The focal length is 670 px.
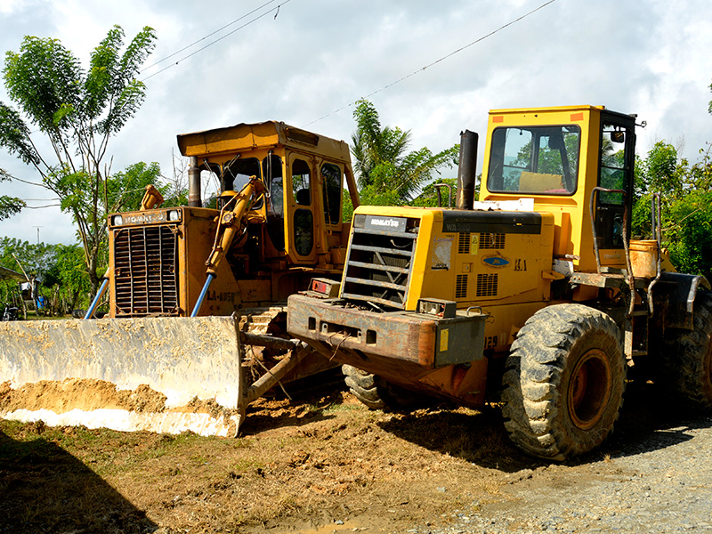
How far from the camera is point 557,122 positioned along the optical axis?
669 centimetres

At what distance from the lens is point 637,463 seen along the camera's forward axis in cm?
563

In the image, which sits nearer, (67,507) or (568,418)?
(67,507)

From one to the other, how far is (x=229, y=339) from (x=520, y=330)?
9.16 ft

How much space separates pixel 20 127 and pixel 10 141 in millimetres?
389

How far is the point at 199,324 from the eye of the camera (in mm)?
6742

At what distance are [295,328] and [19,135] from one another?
11.6 metres

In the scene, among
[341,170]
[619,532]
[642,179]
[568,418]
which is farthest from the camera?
[642,179]

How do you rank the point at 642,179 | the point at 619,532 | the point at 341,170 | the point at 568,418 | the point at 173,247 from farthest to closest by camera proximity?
the point at 642,179 > the point at 341,170 > the point at 173,247 > the point at 568,418 > the point at 619,532

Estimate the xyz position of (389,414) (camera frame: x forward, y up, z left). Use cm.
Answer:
(722, -160, -36)

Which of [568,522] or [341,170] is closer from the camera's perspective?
[568,522]

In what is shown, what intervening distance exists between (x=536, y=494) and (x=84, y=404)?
4684mm

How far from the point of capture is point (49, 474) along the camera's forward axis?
5327 millimetres

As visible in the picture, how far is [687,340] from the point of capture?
7246mm

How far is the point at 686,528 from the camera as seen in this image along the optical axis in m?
4.17

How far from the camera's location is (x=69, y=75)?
14.6 metres

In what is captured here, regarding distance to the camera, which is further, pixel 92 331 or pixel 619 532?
pixel 92 331

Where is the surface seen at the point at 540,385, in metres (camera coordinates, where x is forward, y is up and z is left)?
(5.36, -0.96, -1.49)

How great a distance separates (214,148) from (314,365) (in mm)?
3428

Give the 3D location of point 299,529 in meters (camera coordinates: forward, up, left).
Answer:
(4.33, -1.71, 0.37)

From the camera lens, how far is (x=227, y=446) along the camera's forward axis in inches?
237

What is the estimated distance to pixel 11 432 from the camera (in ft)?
21.9

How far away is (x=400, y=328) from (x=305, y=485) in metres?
1.40
